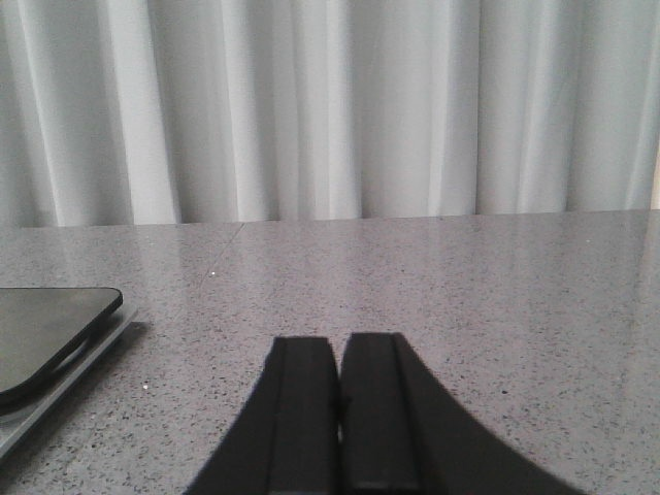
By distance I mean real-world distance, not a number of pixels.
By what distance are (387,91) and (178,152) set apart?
0.30 metres

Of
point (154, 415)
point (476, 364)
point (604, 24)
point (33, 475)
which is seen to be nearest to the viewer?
point (33, 475)

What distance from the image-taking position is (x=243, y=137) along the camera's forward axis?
0.69 m

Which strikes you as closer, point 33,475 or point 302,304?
point 33,475

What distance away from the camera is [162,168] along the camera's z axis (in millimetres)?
700

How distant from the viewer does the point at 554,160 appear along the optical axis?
0.68 metres

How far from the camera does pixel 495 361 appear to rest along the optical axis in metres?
0.35

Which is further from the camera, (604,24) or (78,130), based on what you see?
(78,130)

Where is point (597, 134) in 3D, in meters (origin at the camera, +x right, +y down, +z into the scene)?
(0.359, -0.134, 0.680)

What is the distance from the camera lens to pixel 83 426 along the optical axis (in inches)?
11.76

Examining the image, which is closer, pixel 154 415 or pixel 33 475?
pixel 33 475

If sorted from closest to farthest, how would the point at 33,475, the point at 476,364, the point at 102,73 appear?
the point at 33,475, the point at 476,364, the point at 102,73

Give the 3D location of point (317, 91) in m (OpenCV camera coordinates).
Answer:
(-0.013, -0.192, 0.676)

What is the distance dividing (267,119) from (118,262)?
10.68 inches

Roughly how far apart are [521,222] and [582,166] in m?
0.12

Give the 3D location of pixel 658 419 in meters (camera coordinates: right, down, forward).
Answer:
(0.191, 0.106, 0.294)

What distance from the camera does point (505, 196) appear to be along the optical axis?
0.71m

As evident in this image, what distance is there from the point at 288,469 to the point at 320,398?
1.7 cm

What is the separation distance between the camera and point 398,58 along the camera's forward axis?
0.67m

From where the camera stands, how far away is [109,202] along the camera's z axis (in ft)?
2.44

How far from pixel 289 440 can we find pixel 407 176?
65.9cm

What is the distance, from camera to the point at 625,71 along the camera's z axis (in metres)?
0.65

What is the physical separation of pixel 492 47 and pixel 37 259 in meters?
0.60
